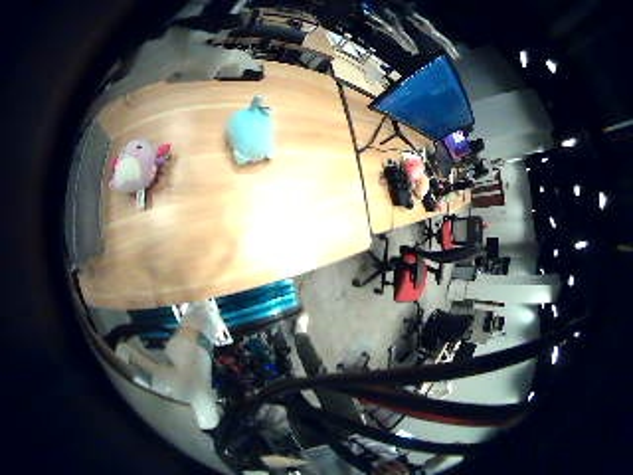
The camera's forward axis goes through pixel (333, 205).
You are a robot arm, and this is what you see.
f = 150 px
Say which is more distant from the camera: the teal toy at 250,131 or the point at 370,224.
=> The point at 370,224, it's more distant.
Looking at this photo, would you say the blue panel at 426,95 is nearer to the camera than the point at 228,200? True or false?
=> false
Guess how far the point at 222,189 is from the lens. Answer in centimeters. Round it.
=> Approximately 28 cm.
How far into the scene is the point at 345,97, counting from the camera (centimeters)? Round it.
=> Maybe 59 cm.
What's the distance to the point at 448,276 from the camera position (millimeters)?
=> The point at 448,276 sits about 2971 mm away.
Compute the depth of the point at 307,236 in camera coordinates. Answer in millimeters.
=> About 384 mm from the camera.
